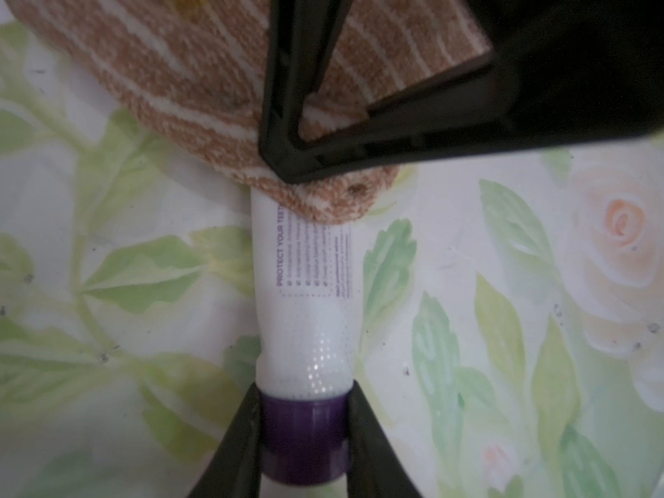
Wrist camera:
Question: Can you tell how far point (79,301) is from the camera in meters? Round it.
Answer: 0.08 metres

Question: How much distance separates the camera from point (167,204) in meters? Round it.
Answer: 0.10 metres

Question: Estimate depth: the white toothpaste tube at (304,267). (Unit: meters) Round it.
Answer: 0.09 metres

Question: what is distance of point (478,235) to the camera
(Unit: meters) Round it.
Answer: 0.13 metres

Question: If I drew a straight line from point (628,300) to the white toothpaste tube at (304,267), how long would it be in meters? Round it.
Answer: 0.17 metres

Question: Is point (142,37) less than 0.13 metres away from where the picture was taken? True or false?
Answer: true

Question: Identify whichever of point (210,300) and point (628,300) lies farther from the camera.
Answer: point (628,300)

